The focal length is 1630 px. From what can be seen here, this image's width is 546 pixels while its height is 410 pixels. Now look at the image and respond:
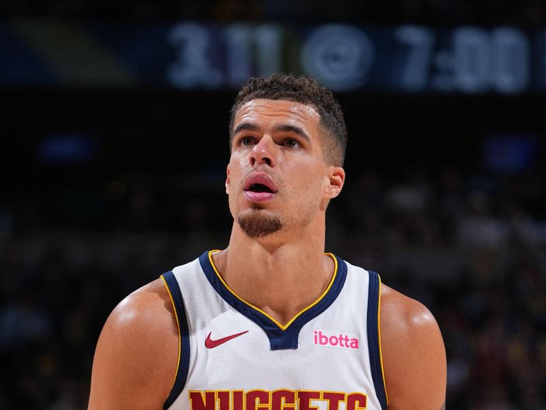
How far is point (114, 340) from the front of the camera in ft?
19.4

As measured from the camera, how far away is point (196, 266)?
6562 mm

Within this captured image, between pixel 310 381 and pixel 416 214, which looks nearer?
pixel 310 381

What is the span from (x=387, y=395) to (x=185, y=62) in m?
17.6

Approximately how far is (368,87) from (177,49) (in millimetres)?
2864

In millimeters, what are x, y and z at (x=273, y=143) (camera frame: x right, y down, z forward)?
(1, -234, 6250)

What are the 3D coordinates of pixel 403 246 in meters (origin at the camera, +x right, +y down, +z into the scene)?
(1.85, 0.59, 23.12)

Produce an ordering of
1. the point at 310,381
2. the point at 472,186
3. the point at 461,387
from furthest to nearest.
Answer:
the point at 472,186 → the point at 461,387 → the point at 310,381

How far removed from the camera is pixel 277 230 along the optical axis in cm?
616

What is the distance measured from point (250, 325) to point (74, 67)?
17863 millimetres

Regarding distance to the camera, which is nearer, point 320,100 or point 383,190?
point 320,100

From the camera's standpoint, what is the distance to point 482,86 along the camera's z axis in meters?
23.8

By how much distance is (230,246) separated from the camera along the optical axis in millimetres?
6516

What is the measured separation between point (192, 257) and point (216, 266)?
16.0 meters

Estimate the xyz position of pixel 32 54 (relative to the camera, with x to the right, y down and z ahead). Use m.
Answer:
(-3.47, -2.17, 23.52)

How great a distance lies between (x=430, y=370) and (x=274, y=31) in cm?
1754

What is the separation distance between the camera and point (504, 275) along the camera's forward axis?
22.1 meters

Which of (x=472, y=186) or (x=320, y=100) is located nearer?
(x=320, y=100)

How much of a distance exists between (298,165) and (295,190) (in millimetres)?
112

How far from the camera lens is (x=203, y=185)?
26.0 metres

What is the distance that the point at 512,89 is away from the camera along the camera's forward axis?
23828mm

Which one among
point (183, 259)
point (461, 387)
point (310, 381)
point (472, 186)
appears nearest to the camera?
point (310, 381)

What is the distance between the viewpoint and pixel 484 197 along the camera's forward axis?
25609 millimetres
